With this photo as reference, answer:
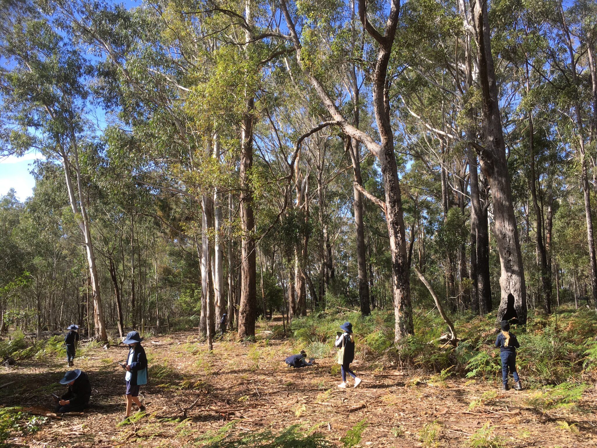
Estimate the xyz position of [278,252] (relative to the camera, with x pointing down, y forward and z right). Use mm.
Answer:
(1806, 24562, -1250)

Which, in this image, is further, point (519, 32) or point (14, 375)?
point (519, 32)

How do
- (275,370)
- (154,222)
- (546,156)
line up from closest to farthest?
(275,370), (546,156), (154,222)

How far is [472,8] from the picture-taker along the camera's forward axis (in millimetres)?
12859

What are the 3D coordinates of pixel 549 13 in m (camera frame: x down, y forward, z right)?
(-8.99, 16.52, 10.72)

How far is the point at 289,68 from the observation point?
14.8 meters

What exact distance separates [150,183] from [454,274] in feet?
64.1

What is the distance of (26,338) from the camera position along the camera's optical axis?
19.0m

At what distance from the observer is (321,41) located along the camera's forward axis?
13312 mm

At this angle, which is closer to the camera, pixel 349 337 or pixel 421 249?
pixel 349 337

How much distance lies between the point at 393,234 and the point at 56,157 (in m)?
19.1

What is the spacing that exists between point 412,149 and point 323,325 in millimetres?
15196

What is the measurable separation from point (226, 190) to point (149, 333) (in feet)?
44.9

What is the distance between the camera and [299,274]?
1989cm

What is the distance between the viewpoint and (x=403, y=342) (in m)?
7.98

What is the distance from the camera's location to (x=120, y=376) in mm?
9875

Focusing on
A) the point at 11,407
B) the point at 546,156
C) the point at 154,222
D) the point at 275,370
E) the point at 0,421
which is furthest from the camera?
the point at 154,222

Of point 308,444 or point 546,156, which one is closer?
point 308,444

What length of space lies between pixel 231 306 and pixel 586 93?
1964cm

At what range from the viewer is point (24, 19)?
59.8ft

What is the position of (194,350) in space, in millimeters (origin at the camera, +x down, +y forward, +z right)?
(4426, 13539, -3629)

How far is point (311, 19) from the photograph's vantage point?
11055 mm

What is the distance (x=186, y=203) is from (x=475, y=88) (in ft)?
51.9
